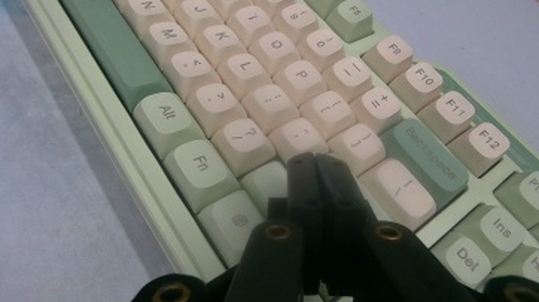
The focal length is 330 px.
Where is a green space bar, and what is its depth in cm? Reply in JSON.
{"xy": [134, 75], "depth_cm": 11.8}
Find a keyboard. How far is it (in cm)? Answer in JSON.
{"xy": [227, 82], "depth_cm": 12.9}
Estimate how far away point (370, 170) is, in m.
0.121
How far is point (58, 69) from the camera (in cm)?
14.4
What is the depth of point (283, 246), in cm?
6.6
